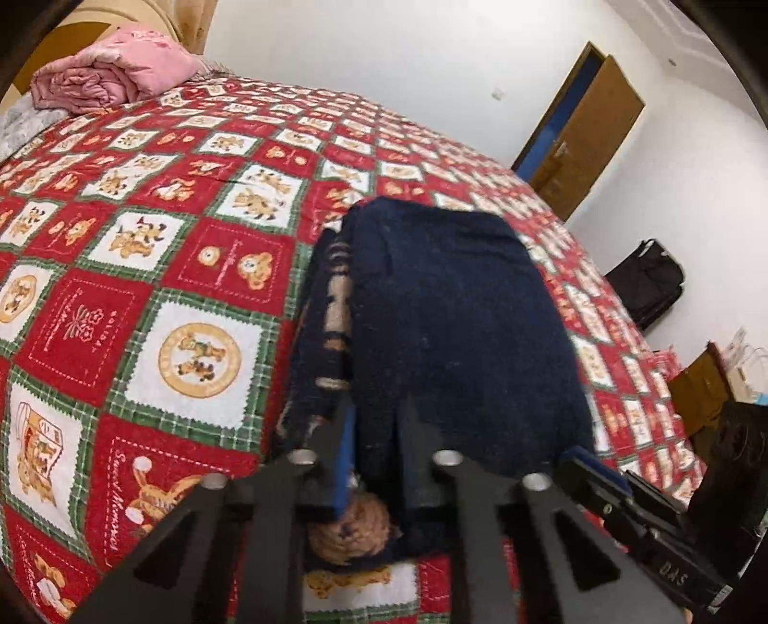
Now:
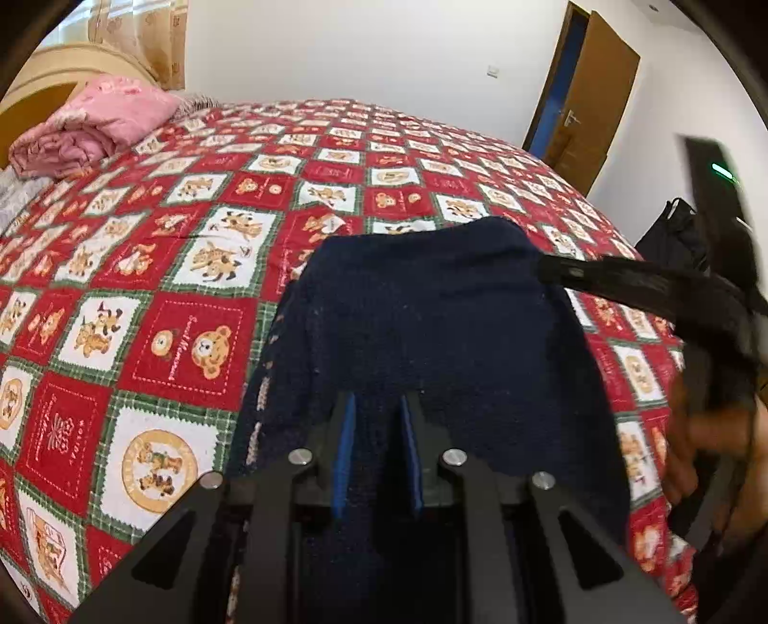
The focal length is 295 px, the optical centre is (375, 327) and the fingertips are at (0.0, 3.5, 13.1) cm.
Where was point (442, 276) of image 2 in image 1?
[457, 240]
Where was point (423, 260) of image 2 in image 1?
[444, 227]
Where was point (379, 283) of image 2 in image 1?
[416, 233]
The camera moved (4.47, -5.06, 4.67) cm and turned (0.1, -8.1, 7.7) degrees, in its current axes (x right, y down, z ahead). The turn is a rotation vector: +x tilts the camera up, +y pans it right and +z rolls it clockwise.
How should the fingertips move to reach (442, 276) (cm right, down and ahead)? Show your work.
Match in image 1: (457, 240)
Lens distortion: too large to triangulate
Depth ≈ 17.8 cm
Right of the camera ≈ 4.2 cm
Down from the camera ≈ -3.2 cm
From the fingertips = (right, down, depth) - fingertips = (4.2, -3.2, 17.8) - (0.0, 3.5, 13.1) = (4.2, -6.7, 4.7) cm
Would closing now pinch that exact spot? no
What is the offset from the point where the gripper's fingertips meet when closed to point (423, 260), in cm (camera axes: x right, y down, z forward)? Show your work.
Match in image 1: (444, 227)
Lens distortion: too large to triangulate
Depth ≈ 18.3 cm
Right of the camera = (x - centre x) · depth / focal length = (423 - 375) · 18.3 / 295 = 3.0 cm
Down from the camera = (y - centre y) · depth / focal length = (260 - 327) · 18.3 / 295 = -4.2 cm
From the fingertips = (right, down, depth) - fingertips = (3.0, -4.2, 18.3) - (0.0, 3.5, 13.1) = (3.0, -7.7, 5.2) cm
Would closing now pinch that exact spot? no
